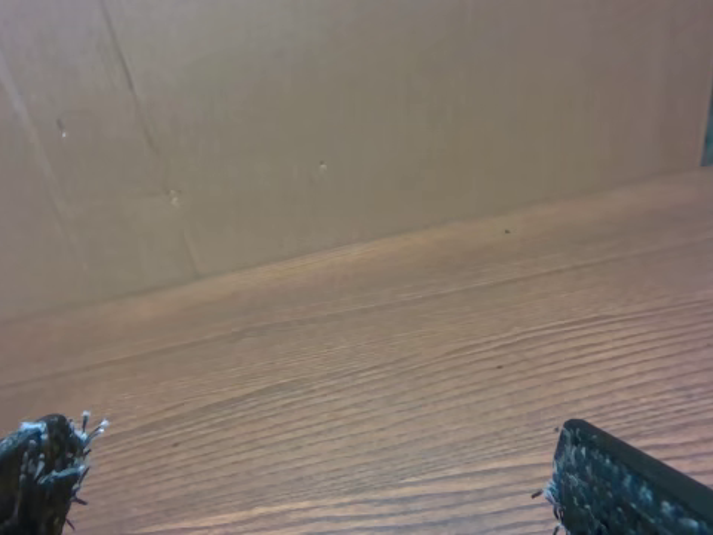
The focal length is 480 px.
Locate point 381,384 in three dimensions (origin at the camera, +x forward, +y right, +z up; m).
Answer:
(0.379, 0.018, -0.091)

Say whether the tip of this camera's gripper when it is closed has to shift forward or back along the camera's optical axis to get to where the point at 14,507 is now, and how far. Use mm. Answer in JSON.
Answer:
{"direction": "back", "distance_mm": 23}

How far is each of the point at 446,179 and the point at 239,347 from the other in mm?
326

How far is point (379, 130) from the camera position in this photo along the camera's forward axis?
1.889 ft

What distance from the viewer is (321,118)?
0.56 metres

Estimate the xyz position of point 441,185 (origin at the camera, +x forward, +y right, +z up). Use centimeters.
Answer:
(61.1, 10.5, 10.3)

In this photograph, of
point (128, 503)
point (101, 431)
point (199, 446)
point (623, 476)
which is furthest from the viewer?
point (101, 431)

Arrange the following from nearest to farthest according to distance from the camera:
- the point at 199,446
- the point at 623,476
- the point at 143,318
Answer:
1. the point at 623,476
2. the point at 199,446
3. the point at 143,318

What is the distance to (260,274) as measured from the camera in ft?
1.99

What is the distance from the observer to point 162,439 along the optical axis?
1.221ft

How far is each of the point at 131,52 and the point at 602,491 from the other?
59.2 centimetres

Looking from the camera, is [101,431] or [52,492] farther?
[101,431]

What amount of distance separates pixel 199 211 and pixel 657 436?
0.51 meters

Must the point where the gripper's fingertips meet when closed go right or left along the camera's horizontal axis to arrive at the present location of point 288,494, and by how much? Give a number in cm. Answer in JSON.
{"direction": "left", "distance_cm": 3.6}

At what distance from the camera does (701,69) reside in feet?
1.90

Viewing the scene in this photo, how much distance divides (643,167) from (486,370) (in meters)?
0.42

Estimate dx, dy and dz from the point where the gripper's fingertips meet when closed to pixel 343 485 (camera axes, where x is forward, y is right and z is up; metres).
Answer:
(0.208, -0.001, -0.102)

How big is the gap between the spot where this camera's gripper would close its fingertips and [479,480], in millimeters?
229

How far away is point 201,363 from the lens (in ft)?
1.49

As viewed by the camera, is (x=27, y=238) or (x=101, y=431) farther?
(x=27, y=238)

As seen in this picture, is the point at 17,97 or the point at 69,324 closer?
the point at 17,97

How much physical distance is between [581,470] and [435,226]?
54.5cm

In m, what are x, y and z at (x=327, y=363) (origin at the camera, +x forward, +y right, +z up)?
(0.418, -0.026, -0.083)

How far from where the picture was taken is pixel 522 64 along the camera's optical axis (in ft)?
1.84

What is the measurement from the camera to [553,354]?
37.1cm

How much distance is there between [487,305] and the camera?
1.462ft

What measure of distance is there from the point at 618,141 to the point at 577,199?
0.289 feet
